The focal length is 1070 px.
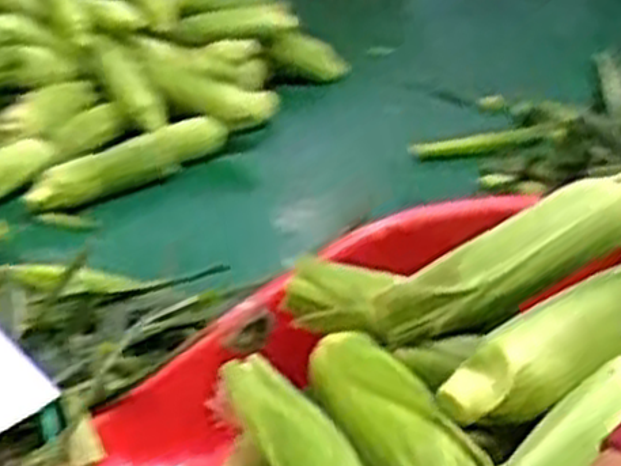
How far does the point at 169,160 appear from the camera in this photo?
4.967ft

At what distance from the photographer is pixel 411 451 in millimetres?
641

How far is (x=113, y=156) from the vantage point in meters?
1.458

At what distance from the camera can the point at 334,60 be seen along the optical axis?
1.943 m

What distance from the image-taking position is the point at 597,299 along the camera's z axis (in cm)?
70.0

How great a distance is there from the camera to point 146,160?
1494 millimetres

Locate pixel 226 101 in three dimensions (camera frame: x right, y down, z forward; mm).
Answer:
(-135, -212, 1714)

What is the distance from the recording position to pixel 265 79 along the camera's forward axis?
6.098ft

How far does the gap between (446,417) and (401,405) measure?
0.029 meters

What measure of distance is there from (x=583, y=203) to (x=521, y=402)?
0.184 m

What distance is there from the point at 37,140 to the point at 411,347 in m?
0.860

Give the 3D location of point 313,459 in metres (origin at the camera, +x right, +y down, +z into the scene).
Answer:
(0.002, 0.145, 0.682)

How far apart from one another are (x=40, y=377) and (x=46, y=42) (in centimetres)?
89.0

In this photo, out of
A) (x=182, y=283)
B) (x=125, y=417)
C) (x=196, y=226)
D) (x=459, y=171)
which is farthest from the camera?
(x=459, y=171)

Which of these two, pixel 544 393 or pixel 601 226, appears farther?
pixel 601 226

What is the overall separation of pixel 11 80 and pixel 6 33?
0.072 metres

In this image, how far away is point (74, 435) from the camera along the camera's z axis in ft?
2.440

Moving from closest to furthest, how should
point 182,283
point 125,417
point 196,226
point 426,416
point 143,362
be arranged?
point 426,416 < point 125,417 < point 143,362 < point 182,283 < point 196,226

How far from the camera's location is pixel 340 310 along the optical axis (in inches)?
31.76

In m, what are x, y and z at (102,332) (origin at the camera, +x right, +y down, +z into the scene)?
(-0.172, 0.082, 0.872)

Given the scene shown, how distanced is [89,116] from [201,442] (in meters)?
0.846

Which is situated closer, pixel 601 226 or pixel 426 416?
pixel 426 416

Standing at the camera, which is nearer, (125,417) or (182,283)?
(125,417)
